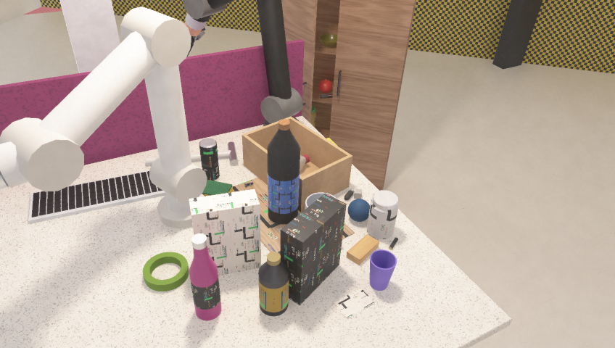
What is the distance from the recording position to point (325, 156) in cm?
149.6

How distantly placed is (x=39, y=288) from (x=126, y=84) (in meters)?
0.555

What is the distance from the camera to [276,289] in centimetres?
102.2

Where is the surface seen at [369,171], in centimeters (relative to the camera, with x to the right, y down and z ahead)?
(33.1, -1.4, 247.5)

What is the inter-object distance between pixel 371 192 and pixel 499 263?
1059 millimetres

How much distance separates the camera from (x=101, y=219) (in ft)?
4.315

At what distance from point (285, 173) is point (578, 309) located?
154.7cm

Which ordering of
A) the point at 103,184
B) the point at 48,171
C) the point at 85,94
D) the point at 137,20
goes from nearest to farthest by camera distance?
the point at 48,171 → the point at 85,94 → the point at 137,20 → the point at 103,184

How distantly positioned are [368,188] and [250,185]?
37.3cm

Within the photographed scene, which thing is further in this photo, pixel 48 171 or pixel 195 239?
pixel 195 239

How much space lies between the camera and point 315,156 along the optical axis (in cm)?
154.4

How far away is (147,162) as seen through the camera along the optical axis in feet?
4.973

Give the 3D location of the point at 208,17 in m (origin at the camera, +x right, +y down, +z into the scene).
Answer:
(-0.359, -0.566, 1.680)

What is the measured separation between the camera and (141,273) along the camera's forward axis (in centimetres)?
116.2

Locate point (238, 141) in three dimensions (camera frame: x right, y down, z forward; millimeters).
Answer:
(-249, -116, 1671)

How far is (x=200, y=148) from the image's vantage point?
1.409 metres

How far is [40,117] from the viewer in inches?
55.07

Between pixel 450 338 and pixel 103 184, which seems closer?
pixel 450 338

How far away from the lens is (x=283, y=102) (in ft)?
5.311

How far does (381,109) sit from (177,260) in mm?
1380

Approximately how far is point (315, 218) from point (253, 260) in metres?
0.233

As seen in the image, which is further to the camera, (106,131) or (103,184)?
(106,131)

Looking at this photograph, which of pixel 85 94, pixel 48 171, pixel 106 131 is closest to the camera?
pixel 48 171
